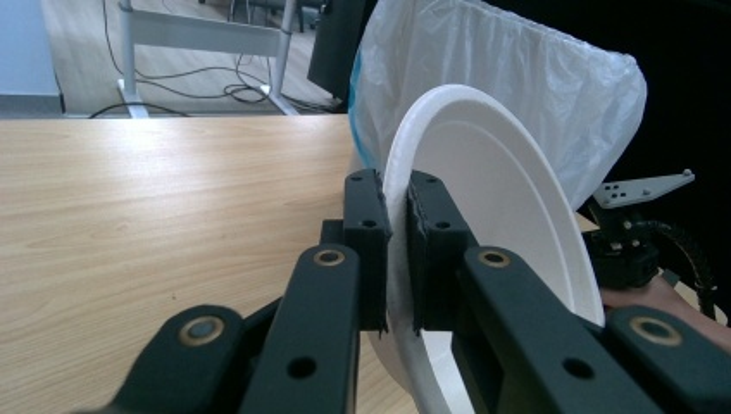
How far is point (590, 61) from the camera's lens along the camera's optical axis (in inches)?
9.89

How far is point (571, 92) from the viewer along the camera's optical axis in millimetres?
253

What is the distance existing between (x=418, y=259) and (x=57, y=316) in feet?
0.911

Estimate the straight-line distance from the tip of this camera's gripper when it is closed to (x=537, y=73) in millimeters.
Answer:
200

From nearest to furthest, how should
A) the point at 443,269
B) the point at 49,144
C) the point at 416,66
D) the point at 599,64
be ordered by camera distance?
the point at 443,269 → the point at 599,64 → the point at 416,66 → the point at 49,144

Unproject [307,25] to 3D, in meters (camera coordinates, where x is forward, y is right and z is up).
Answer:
(4.069, -0.632, 1.989)

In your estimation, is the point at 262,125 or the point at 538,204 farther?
the point at 262,125

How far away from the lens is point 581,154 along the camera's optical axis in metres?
0.285

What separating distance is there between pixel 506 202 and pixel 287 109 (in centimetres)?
209.3

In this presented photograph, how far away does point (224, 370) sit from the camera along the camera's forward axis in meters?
0.053

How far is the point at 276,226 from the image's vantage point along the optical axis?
0.386 metres

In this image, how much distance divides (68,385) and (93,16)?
121.71 inches

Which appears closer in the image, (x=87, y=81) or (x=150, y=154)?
(x=150, y=154)

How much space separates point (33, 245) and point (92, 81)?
1.964 metres

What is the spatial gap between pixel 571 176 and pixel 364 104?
0.610 feet

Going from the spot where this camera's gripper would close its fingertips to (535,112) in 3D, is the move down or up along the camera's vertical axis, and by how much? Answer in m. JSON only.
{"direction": "up", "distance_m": 0.068}

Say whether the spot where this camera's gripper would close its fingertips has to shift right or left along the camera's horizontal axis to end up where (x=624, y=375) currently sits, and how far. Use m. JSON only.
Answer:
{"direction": "right", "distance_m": 0.024}

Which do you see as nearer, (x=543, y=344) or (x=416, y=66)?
(x=543, y=344)

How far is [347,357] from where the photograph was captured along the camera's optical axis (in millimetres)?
52

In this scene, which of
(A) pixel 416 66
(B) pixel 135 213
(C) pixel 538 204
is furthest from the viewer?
(B) pixel 135 213

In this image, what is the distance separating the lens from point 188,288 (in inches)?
11.65

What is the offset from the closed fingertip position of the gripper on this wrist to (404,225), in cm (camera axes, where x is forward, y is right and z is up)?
(-0.8, 0.1, -0.3)

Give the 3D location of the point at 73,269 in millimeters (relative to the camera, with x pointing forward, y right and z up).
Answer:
(278, -219, -47)

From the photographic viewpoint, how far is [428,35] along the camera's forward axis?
0.939ft

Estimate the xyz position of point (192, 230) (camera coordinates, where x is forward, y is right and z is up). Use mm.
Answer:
(346, -161, -21)

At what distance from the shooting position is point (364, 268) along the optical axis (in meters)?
0.085

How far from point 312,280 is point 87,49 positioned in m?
2.665
